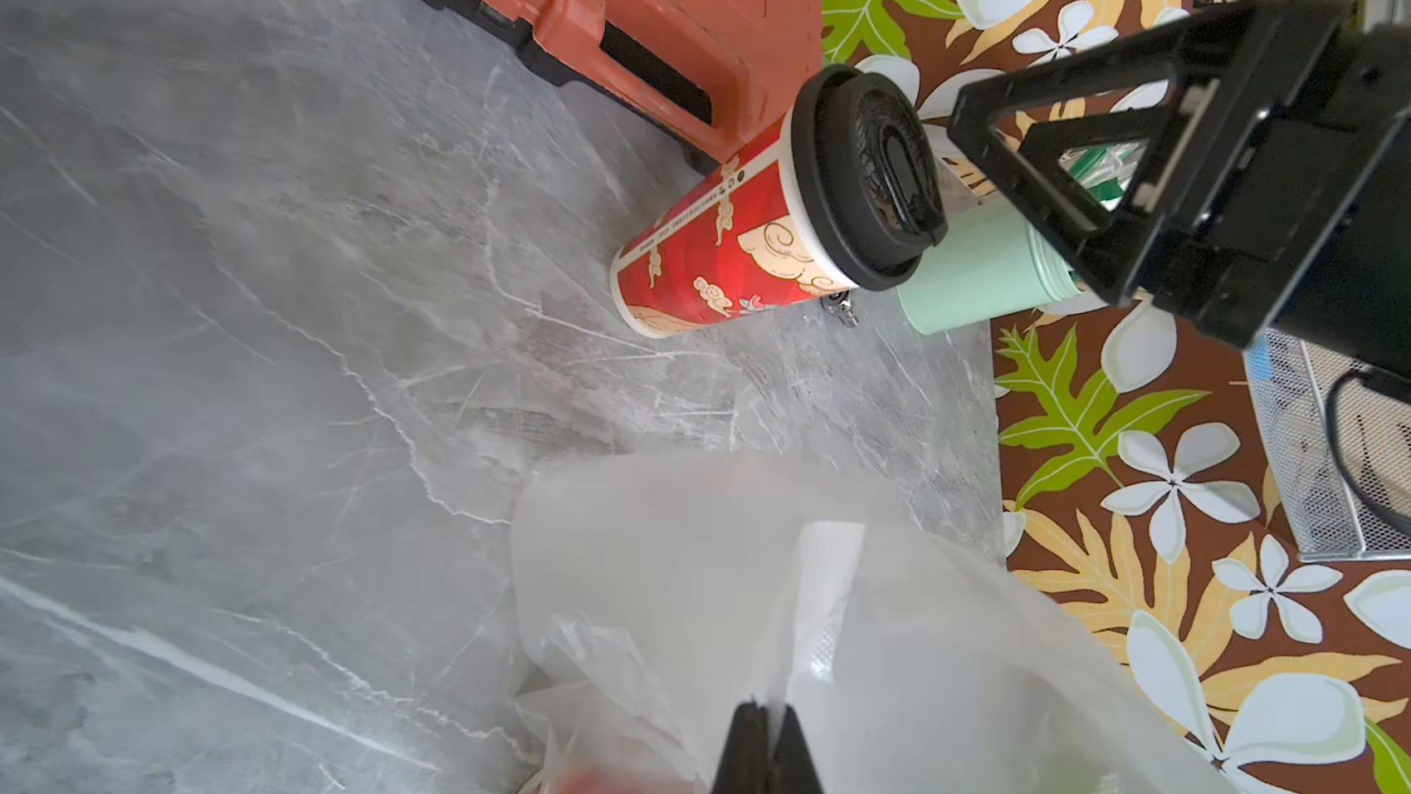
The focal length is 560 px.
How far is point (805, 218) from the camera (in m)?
0.224
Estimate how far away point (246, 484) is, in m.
0.215
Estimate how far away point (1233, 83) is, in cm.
12.0
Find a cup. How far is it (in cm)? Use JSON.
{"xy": [817, 216], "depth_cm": 21.7}
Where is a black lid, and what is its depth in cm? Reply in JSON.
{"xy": [861, 150], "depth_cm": 21.4}
